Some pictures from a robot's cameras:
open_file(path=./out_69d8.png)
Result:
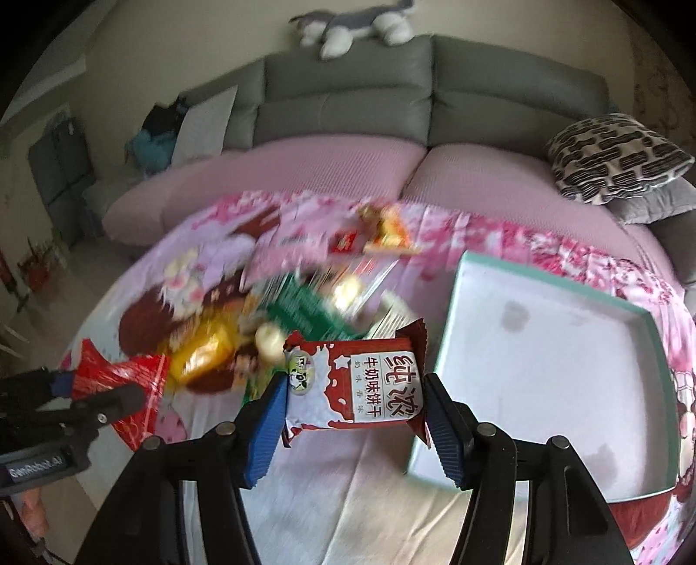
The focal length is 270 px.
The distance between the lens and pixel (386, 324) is 21.2 cm.
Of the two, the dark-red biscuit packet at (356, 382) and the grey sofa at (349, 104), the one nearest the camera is the dark-red biscuit packet.
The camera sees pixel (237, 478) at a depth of 5.8 cm.
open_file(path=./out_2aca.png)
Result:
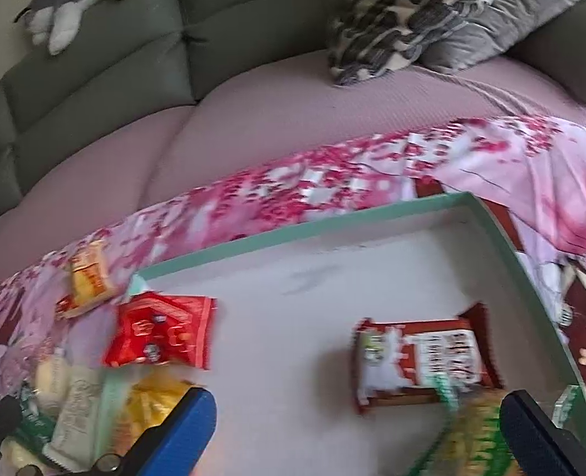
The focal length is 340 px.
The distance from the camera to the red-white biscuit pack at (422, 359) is 15.5 cm.
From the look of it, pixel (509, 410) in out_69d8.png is 17.5 cm from the camera.
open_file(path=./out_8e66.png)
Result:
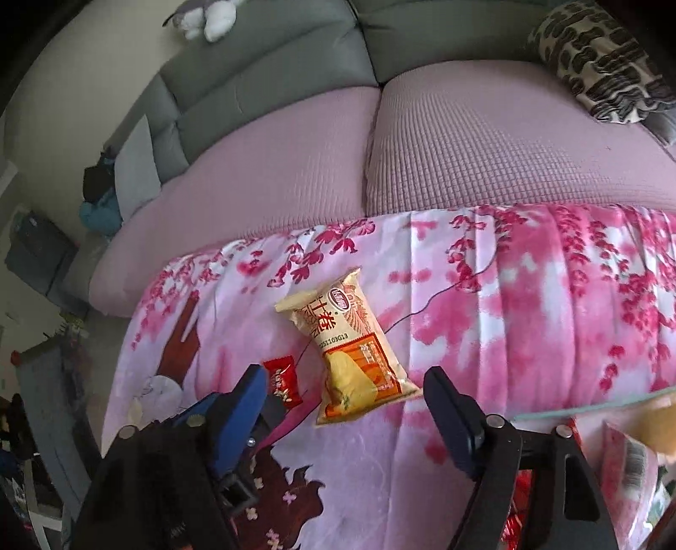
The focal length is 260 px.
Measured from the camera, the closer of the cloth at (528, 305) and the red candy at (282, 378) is the cloth.
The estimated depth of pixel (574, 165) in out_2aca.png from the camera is 25.8 cm.
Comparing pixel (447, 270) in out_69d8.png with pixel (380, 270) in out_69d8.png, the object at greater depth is pixel (447, 270) in out_69d8.png.
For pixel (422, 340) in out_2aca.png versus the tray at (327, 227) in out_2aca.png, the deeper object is the tray at (327, 227) in out_2aca.png.
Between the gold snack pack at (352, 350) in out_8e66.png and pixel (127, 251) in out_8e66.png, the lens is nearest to the gold snack pack at (352, 350) in out_8e66.png.
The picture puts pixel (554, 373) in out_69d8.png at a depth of 18.8 cm.
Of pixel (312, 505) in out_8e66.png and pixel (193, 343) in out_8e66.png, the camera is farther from pixel (193, 343) in out_8e66.png.
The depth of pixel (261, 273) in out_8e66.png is 24.6 cm.
